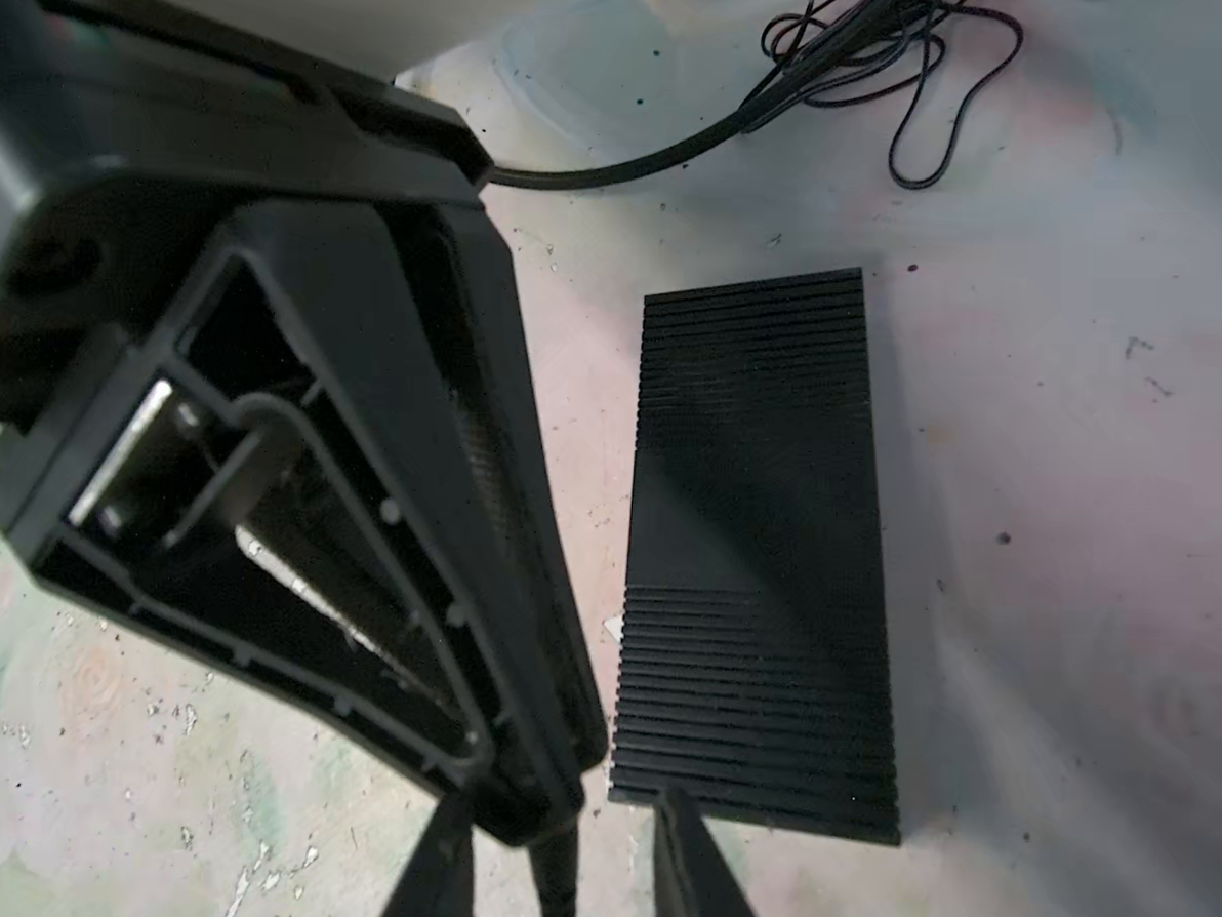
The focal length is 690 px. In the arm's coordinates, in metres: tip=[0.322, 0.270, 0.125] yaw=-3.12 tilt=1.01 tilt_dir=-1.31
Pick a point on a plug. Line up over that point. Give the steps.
Plug: at (557, 884)
Where the gripper would land: (545, 826)
Error right in the picture ~ 0.002 m
Error up in the picture ~ -0.006 m
Picture right, in the arm's axes = (cos(yaw), sin(yaw)) = (cos(-3.12), sin(-3.12)) = (-1.000, -0.022)
Picture up, in the arm's axes = (-sin(yaw), cos(yaw)) = (0.022, -1.000)
Move = error right * picture right + error up * picture up = 0.002 * (-1.000, -0.022) + (-0.006) * (0.022, -1.000) = (-0.002, 0.006) m
Target = tip + move = (0.322, 0.270) + (-0.002, 0.006) = (0.320, 0.276) m
Length of the move = sqrt((-0.002)**2 + 0.006**2) = 0.006 m
Lined up to begin with (within 0.02 m)? 0.006 < 0.02, so yes
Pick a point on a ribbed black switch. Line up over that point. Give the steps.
Ribbed black switch: at (754, 553)
Where the gripper would land: (545, 826)
Error right in the picture ~ 0.027 m
Error up in the picture ~ 0.059 m
Picture right, in the arm's axes = (cos(yaw), sin(yaw)) = (cos(-3.12), sin(-3.12)) = (-1.000, -0.022)
Picture up, in the arm's axes = (-sin(yaw), cos(yaw)) = (0.022, -1.000)
Move = error right * picture right + error up * picture up = 0.027 * (-1.000, -0.022) + 0.059 * (0.022, -1.000) = (-0.026, -0.060) m
Target = tip + move = (0.322, 0.270) + (-0.026, -0.060) = (0.296, 0.210) m
Length of the move = sqrt((-0.026)**2 + (-0.060)**2) = 0.065 m
Lined up to begin with (within 0.02 m)? 0.065 >= 0.02, so no
